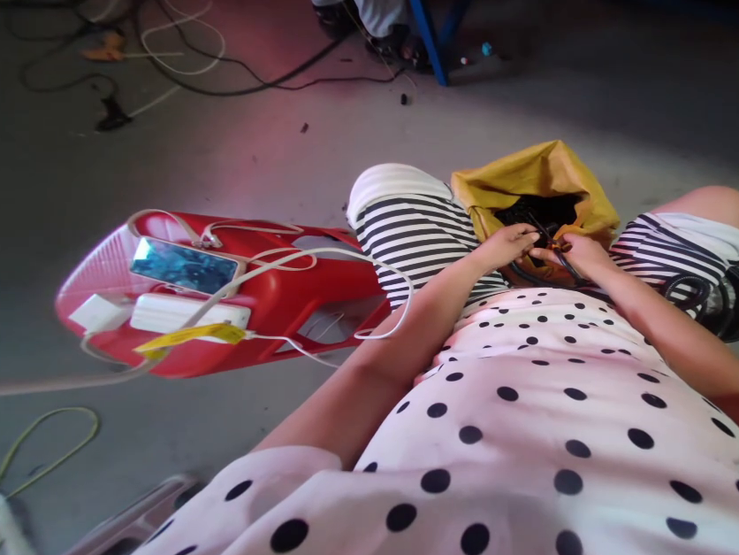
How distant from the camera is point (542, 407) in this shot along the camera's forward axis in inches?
5.35

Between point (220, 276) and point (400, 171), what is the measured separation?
32.7 centimetres

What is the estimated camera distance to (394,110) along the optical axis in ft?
3.150

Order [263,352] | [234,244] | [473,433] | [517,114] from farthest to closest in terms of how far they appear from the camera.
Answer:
[517,114] → [263,352] → [234,244] → [473,433]

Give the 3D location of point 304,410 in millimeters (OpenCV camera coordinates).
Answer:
(-45, 136, 266)

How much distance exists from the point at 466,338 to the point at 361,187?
308 millimetres

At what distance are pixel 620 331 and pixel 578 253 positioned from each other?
16.1cm

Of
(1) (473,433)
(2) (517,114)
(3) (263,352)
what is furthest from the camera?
(2) (517,114)

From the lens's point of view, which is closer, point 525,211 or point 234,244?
point 234,244

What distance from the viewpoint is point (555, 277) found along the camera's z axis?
0.533 metres

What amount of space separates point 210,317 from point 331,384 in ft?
0.981

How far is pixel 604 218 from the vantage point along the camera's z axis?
1.567 feet

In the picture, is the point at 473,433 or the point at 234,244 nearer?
the point at 473,433

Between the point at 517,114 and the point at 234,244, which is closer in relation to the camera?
the point at 234,244

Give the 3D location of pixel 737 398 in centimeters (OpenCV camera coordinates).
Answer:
(30.4, 14.6, 13.6)

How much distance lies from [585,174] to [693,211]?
28.2 centimetres

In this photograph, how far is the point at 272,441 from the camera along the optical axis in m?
0.241

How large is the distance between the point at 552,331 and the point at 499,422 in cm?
16.3

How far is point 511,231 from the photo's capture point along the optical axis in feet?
1.243

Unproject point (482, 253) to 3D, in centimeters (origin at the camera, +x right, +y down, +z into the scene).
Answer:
(14.5, -4.4, 37.2)

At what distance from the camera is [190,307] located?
1.806 ft

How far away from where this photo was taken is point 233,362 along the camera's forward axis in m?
0.603

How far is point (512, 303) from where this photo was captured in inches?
12.28
